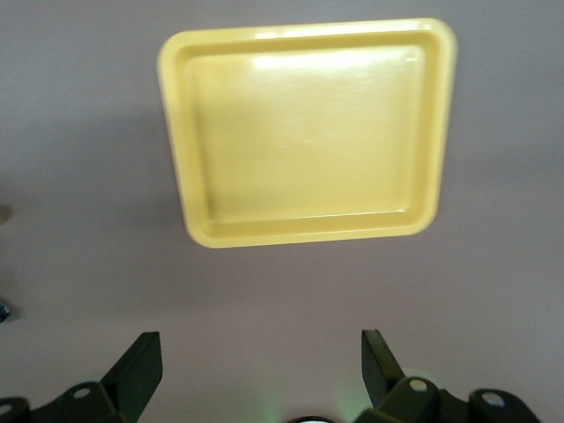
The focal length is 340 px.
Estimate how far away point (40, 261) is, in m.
0.491
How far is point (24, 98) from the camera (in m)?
0.408
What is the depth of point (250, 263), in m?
0.503
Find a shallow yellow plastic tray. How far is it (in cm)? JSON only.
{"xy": [308, 128], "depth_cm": 43.4}
